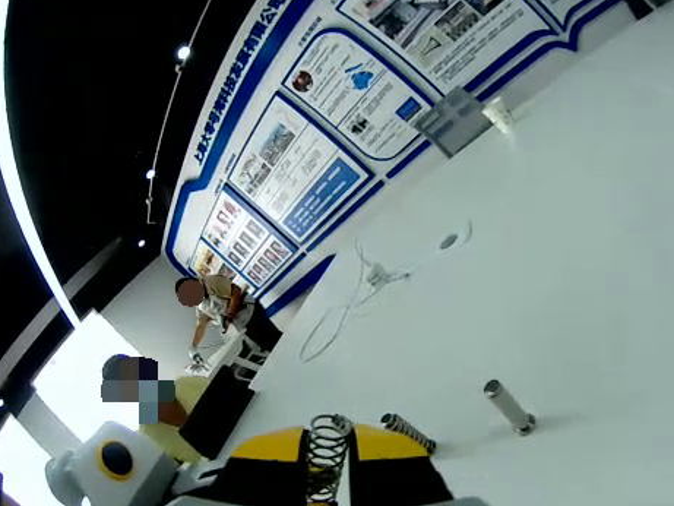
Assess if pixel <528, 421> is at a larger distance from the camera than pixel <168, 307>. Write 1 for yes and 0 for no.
0

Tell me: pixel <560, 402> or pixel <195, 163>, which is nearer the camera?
pixel <560, 402>

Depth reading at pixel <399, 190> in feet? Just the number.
7.9

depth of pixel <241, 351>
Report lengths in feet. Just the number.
7.6

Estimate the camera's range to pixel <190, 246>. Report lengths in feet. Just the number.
13.3

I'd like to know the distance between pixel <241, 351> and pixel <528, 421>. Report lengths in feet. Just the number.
8.0

